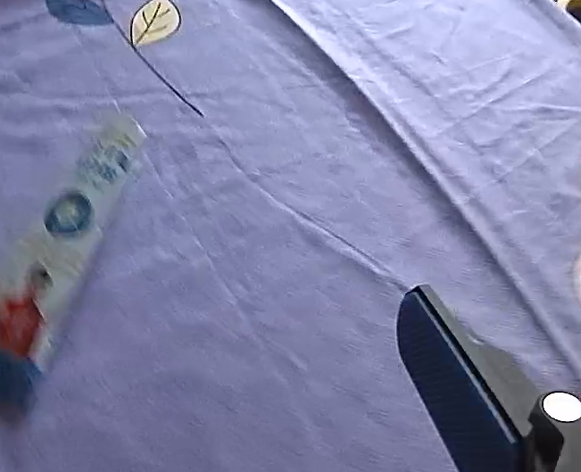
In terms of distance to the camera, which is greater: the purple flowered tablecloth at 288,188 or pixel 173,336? the purple flowered tablecloth at 288,188
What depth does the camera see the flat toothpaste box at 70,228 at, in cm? approx. 19.7 cm
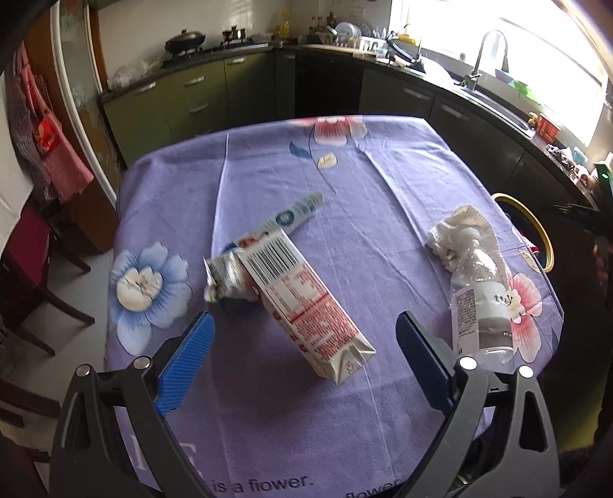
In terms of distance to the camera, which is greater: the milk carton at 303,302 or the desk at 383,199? the desk
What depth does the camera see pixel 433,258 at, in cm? approx. 25.3 cm
